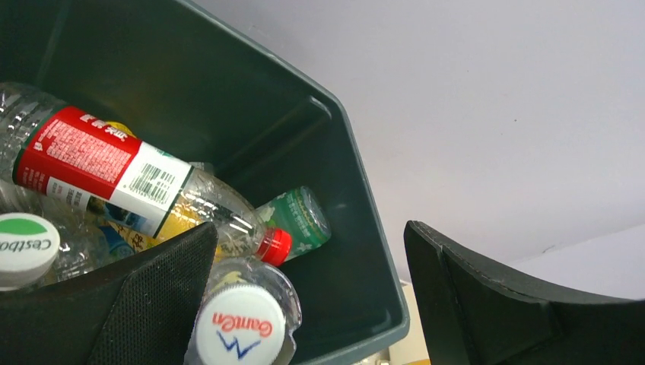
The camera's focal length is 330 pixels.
Q1. Along the gripper's forward direction, how far do the fingertips have left to the red cap, in inches? Number only.
A1. 2.2

Q2. Relative to my fingertips, how far to the side is the red cap, in inches?
A2. left 1.4

